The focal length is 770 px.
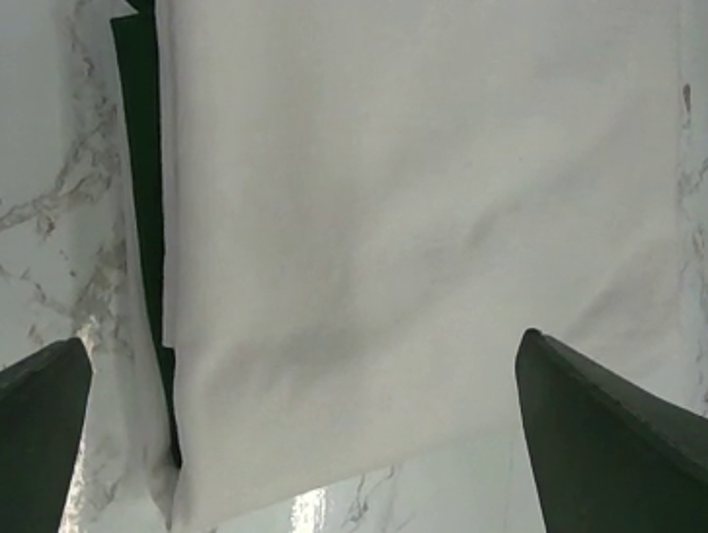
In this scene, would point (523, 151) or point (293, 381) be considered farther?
point (523, 151)

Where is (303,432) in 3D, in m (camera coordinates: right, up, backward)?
(-0.016, -0.051, -0.235)

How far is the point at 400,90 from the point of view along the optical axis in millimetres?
245

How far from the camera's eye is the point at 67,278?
8.39 inches

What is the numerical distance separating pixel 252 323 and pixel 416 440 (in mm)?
80

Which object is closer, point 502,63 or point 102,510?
point 102,510

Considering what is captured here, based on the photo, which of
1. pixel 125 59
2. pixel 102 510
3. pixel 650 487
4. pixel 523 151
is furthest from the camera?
pixel 523 151

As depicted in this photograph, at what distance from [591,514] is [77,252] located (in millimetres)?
157

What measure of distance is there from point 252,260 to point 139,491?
0.266ft

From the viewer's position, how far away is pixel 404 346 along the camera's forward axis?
25.4 cm

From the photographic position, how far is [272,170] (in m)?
0.219

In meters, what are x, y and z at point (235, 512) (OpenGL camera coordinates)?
(-0.036, -0.073, -0.226)

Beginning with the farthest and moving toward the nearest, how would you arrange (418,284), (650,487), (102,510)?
(418,284) > (102,510) > (650,487)

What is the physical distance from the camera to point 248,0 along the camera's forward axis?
212 millimetres

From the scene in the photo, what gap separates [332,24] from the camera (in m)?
0.229

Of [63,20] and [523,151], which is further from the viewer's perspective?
[523,151]

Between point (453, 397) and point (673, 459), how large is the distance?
18.5 centimetres

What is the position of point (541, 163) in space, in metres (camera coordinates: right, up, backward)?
(0.068, 0.038, -0.285)

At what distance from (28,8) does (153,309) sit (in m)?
0.089

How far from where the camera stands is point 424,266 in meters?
0.256

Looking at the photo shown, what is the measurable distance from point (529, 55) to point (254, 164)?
0.119 m

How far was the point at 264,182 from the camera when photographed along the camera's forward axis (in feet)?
0.714

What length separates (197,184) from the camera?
0.204 m
